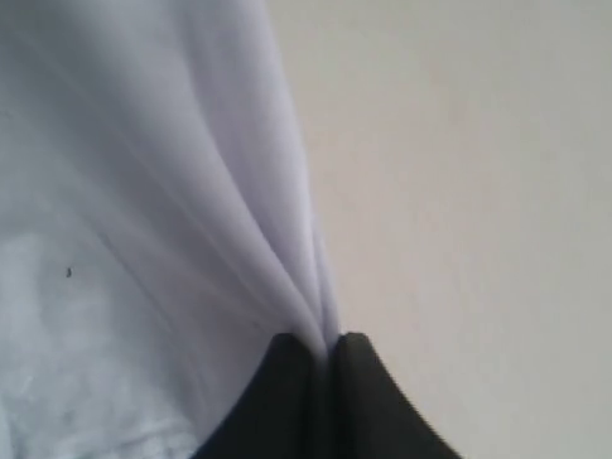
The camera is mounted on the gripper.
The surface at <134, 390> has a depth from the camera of 0.247 metres.
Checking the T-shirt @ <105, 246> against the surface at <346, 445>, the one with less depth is the surface at <346, 445>.
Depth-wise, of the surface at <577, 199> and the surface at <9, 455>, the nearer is the surface at <9, 455>.
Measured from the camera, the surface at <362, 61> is 0.297 metres away.
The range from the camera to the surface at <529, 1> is 0.334 metres.
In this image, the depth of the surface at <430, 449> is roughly 0.079 metres.
